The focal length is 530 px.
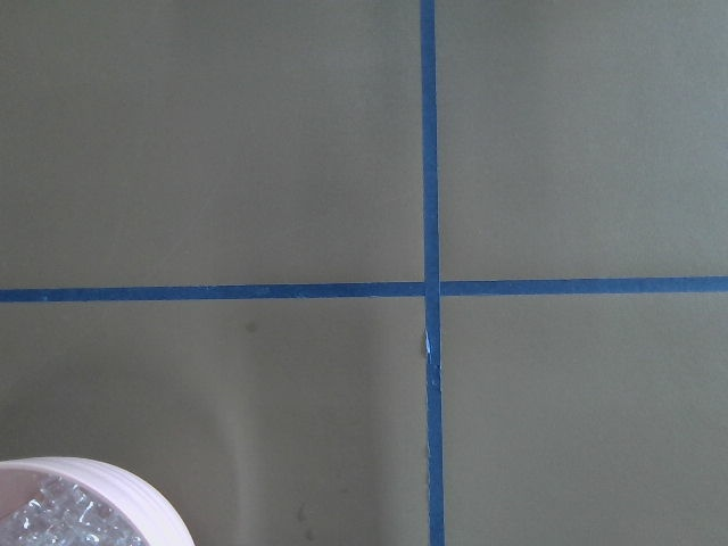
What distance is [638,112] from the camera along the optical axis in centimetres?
35.8

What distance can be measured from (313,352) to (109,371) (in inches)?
6.06

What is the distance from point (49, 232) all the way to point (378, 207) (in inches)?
9.90

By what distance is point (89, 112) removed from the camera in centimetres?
40.1

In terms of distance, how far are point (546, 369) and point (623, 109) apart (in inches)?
7.27

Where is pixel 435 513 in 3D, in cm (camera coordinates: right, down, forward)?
(4.8, 16.6, 35.9)

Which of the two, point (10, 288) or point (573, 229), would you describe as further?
point (10, 288)

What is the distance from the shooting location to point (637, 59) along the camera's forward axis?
14.15 inches

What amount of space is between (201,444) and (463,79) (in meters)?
0.321

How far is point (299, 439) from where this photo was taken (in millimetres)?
372

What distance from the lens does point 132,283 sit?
39.1 cm

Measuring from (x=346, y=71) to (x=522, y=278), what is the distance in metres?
0.194

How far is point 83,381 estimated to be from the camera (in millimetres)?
391

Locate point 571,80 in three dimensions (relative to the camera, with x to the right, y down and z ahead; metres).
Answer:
(0.143, -0.132, 0.363)

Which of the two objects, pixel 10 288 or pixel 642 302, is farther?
pixel 10 288

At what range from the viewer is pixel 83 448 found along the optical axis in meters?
0.388

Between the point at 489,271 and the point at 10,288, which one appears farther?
the point at 10,288

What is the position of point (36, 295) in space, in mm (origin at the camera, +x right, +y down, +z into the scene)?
(-249, 18, 399)

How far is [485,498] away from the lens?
0.356 metres

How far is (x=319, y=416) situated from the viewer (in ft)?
1.217

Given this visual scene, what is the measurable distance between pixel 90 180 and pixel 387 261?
0.767 ft
